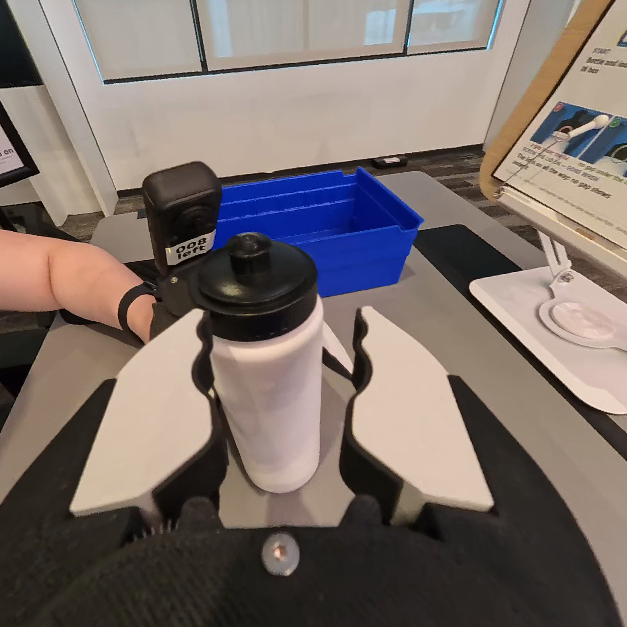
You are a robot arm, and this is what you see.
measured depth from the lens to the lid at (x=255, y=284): 14.8 centimetres
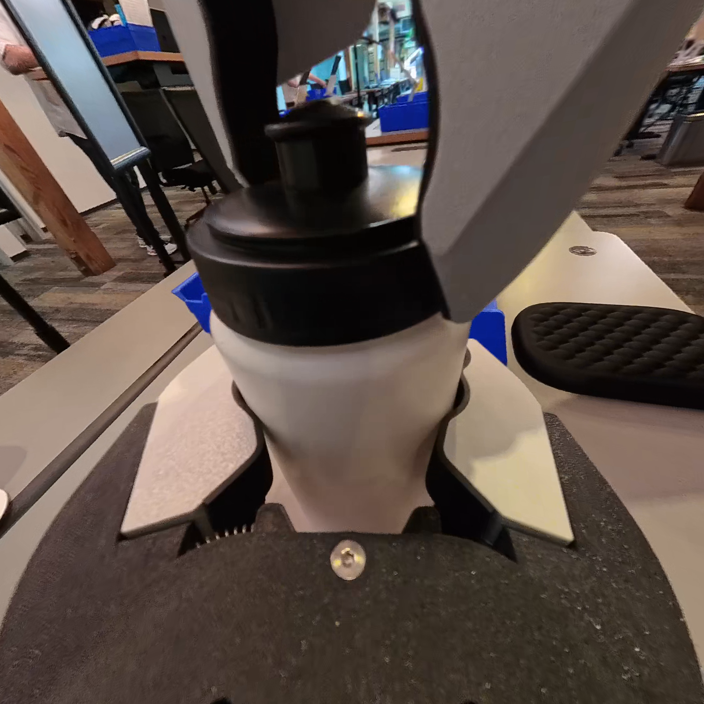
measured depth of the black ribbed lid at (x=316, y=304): 5.1 centimetres
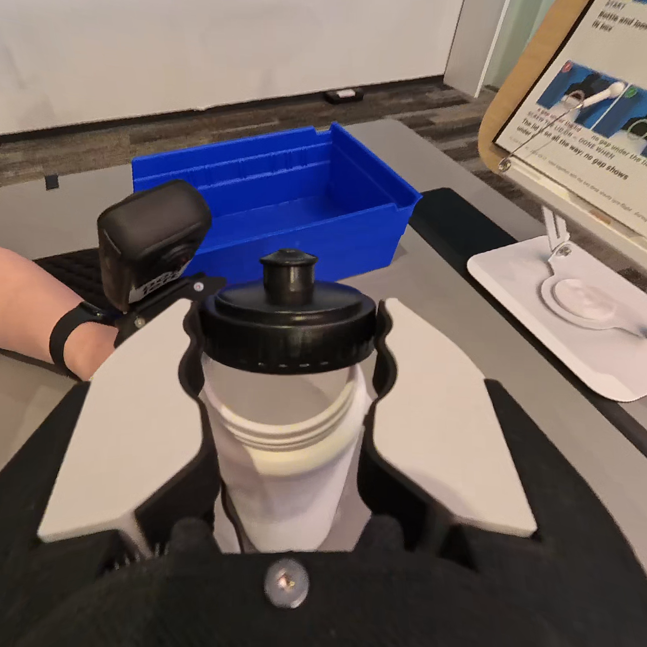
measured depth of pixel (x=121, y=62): 220.3 centimetres
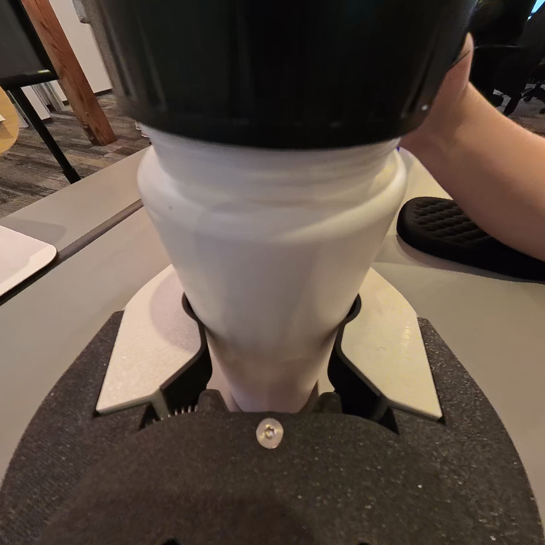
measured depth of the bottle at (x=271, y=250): 4.9 centimetres
